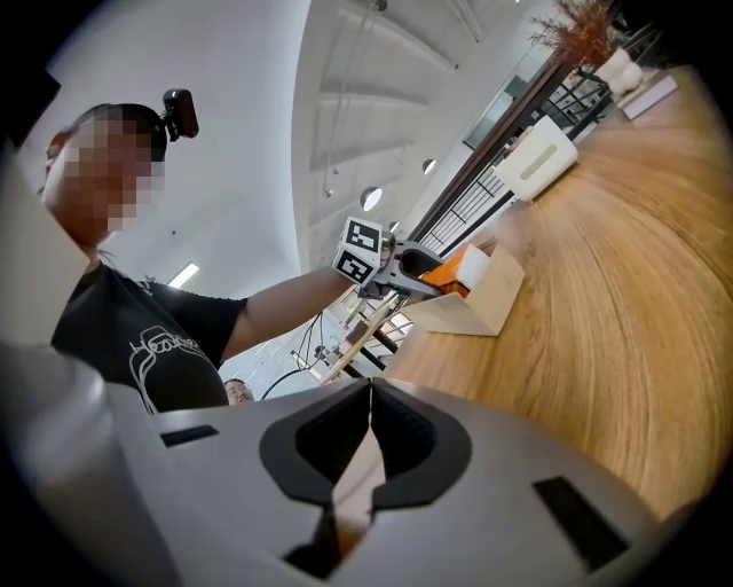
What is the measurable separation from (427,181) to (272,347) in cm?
744.8

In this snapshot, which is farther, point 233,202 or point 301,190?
point 233,202

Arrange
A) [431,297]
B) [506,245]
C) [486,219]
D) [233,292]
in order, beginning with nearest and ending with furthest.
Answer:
[431,297]
[506,245]
[486,219]
[233,292]

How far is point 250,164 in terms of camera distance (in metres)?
1.690

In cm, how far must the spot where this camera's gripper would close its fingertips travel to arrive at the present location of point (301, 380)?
331.9

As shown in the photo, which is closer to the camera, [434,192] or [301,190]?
[301,190]

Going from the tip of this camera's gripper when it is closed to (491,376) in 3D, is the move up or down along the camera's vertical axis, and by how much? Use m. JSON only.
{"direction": "down", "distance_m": 0.043}

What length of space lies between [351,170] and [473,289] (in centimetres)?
448.8

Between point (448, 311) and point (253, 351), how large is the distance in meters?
3.493

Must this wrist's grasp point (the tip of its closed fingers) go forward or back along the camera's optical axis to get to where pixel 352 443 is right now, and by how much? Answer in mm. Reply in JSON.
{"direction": "back", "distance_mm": 27}

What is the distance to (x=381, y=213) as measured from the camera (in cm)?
619.0

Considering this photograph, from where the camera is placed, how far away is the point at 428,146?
173.48 inches

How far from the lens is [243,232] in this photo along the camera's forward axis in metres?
2.873

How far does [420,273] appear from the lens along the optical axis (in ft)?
1.162

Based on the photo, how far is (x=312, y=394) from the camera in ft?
0.251

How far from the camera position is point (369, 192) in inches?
119.11

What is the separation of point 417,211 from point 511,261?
721.4cm

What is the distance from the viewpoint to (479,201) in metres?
4.743

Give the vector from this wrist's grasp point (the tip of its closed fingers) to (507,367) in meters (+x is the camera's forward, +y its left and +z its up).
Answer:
(0.040, -0.157, -0.029)

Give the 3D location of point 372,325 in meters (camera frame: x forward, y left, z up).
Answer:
(1.440, -0.042, -0.287)

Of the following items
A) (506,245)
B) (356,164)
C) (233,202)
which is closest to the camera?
(506,245)

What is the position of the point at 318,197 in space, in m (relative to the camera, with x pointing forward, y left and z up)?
(3.499, 1.090, 2.084)

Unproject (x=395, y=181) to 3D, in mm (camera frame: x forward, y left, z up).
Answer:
(5270, -949, 3732)

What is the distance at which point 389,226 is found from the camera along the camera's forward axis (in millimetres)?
6739

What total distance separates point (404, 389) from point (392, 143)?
18.132ft

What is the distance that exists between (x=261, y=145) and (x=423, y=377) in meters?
2.343

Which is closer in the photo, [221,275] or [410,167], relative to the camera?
[221,275]
